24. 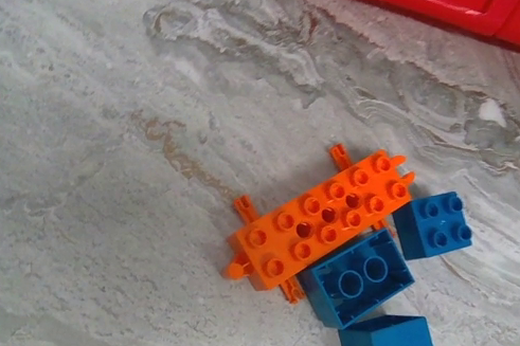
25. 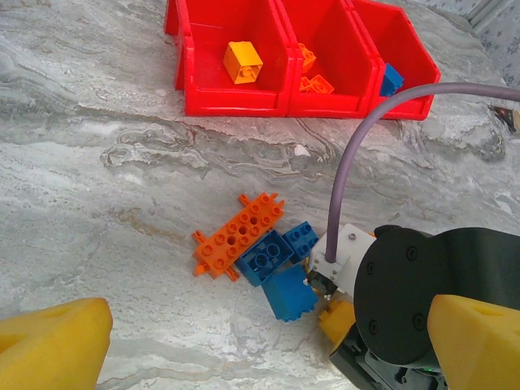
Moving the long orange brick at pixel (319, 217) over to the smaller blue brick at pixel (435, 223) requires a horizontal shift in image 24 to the right.
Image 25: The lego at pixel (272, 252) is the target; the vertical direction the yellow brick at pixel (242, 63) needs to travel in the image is down.
